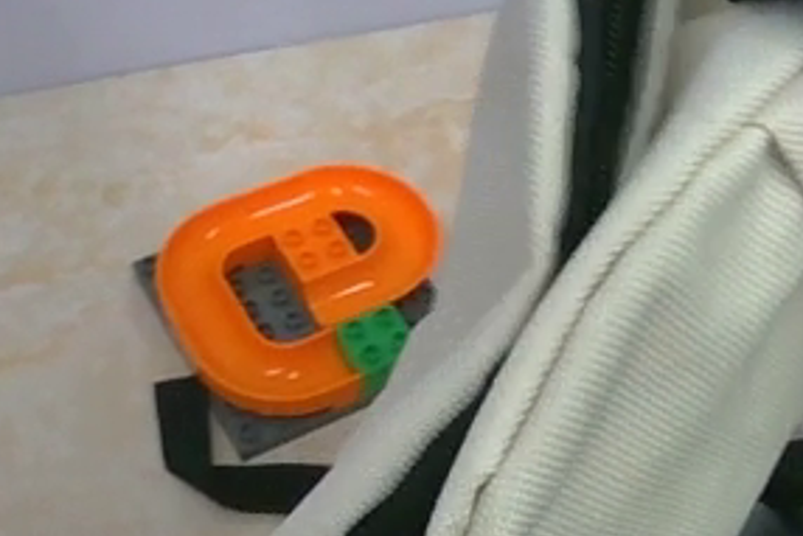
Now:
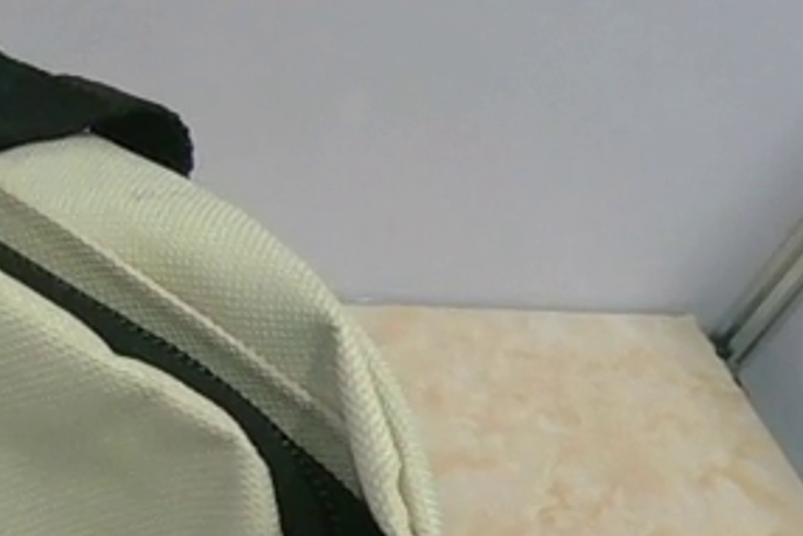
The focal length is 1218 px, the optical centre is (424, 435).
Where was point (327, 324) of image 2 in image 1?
moved
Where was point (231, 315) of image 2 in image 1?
moved
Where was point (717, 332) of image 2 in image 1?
out of view
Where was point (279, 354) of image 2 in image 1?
moved
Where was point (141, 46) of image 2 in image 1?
out of view
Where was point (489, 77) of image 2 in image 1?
out of view
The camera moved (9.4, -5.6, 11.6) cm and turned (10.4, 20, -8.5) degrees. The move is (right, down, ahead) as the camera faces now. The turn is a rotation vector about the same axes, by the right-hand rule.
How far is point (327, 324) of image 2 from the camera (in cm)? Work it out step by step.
Same point in image 1: it moved, so can't triangulate
Depth by eye ~ 14.4 cm
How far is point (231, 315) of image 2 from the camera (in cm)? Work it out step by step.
Same point in image 1: it moved, so can't triangulate
Depth by eye ~ 14.8 cm
